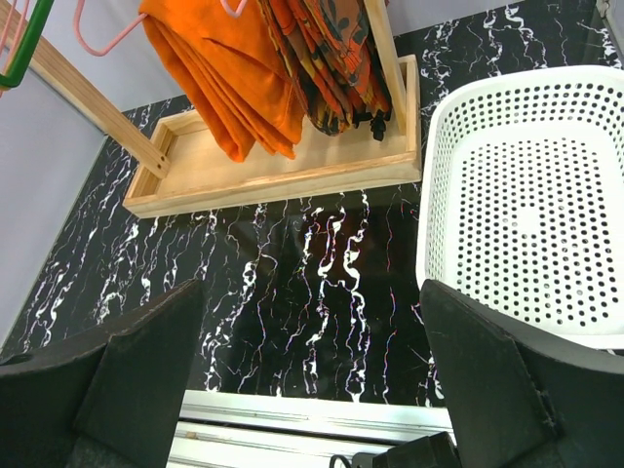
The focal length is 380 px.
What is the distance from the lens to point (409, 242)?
537 mm

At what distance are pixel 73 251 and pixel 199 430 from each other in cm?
52.9

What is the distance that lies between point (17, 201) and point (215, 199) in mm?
542

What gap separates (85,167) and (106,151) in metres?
0.07

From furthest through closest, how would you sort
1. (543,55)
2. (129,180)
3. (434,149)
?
(129,180), (543,55), (434,149)

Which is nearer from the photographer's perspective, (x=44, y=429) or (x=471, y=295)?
(x=44, y=429)

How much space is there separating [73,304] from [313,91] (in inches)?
24.10

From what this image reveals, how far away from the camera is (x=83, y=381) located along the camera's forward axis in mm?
77

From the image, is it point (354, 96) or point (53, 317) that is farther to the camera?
point (53, 317)

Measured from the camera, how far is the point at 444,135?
529mm

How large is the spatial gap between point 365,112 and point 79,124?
84.6 cm

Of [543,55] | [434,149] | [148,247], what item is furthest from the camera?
[148,247]

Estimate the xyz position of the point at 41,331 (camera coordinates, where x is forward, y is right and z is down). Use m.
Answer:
(0.726, -0.528, 0.181)

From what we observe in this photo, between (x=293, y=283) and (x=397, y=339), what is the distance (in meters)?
0.18

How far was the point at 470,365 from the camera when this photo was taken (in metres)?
0.11

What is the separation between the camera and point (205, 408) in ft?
1.73

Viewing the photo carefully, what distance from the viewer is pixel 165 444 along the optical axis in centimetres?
11.6

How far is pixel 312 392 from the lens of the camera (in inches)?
19.05

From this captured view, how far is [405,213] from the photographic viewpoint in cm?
56.3

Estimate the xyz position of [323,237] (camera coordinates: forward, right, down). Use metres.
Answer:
(0.595, 0.011, -0.001)

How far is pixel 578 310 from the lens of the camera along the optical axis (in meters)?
0.41

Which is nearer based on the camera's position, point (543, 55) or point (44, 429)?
point (44, 429)

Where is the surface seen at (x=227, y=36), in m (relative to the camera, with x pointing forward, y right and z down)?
(0.420, -0.098, -0.224)
